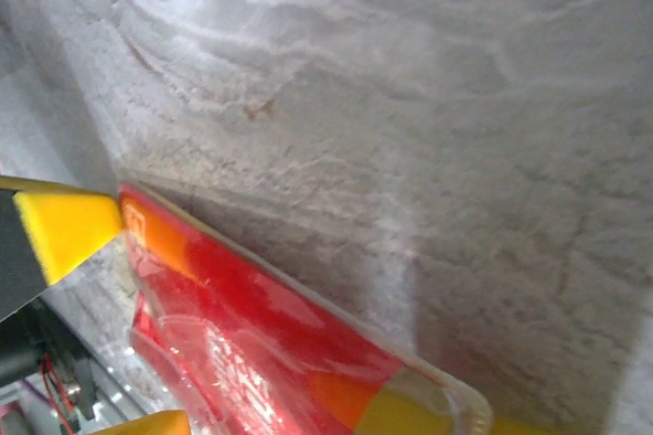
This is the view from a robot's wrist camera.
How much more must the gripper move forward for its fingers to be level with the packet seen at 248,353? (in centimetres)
2.0 cm
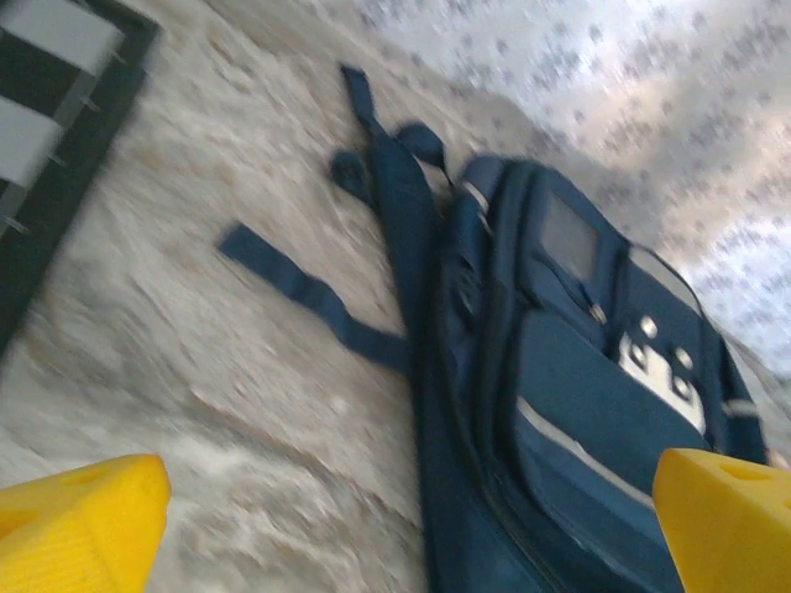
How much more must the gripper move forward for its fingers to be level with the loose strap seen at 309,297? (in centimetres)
21.3 cm
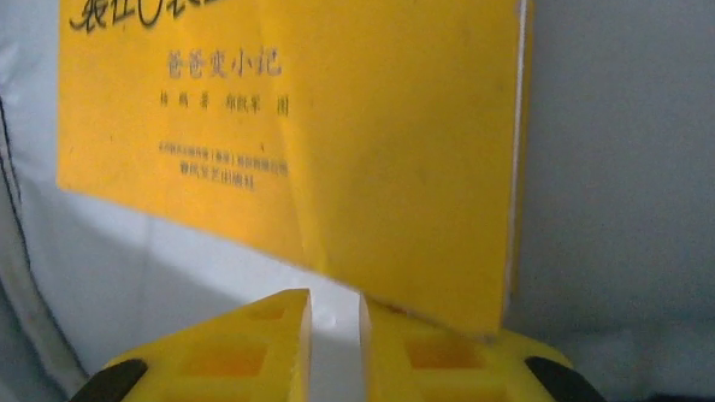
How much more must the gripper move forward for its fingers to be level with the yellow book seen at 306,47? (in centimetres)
1.9 cm
